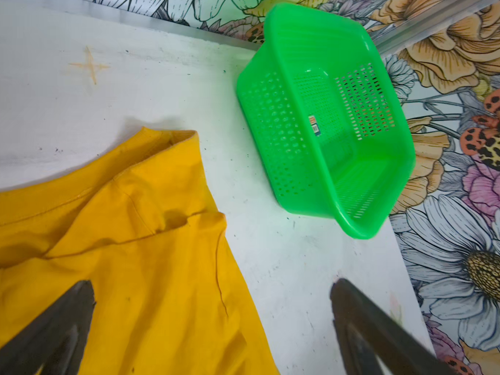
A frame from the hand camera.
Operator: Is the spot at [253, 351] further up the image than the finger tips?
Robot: No
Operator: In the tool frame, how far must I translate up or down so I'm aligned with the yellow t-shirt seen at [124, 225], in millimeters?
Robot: Down by 53 millimeters
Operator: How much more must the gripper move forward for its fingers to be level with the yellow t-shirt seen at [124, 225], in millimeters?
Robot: Roughly 99 millimeters
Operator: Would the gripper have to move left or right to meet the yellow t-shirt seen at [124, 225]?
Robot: Left
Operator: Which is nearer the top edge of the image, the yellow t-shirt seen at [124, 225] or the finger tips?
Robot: The yellow t-shirt seen at [124, 225]
